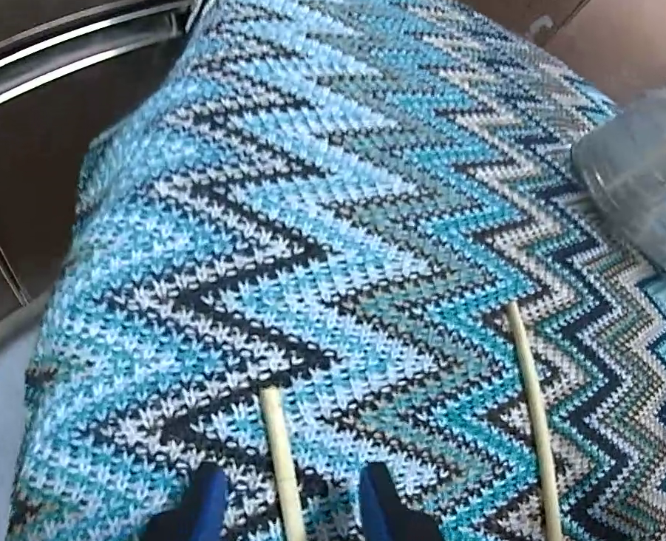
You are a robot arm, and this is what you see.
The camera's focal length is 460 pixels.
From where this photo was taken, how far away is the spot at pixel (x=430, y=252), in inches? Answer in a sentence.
From the viewpoint of this photo, the spot at pixel (x=430, y=252) is 7.2 in away.
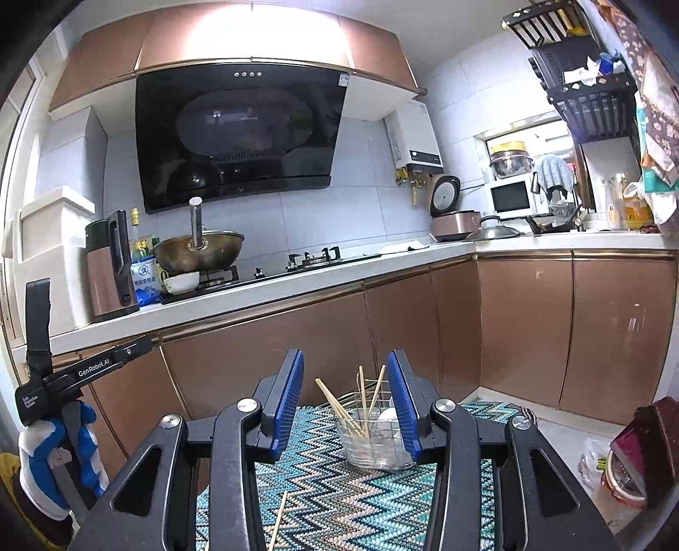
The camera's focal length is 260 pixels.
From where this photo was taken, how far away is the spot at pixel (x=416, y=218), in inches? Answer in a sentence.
From the viewpoint of this photo, the spot at pixel (x=416, y=218) is 63.1 in away.
